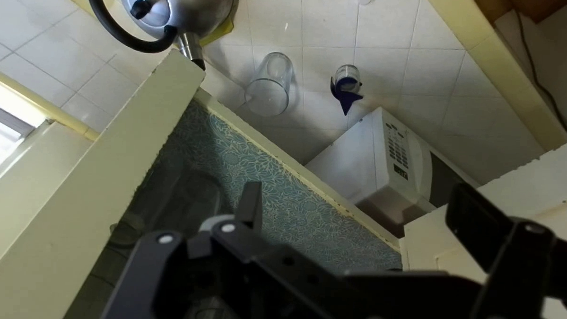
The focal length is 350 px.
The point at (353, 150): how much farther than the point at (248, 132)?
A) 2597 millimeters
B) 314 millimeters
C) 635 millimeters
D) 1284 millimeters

B

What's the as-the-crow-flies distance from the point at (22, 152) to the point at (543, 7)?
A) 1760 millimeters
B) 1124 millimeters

A

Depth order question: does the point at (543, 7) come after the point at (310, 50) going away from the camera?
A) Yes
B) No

A

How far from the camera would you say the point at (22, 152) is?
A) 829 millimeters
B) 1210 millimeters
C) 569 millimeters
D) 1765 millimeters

C

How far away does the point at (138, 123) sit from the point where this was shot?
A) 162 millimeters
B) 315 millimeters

B

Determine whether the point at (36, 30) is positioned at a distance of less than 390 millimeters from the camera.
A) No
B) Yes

A

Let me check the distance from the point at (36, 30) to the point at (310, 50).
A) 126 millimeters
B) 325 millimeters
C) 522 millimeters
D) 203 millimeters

C

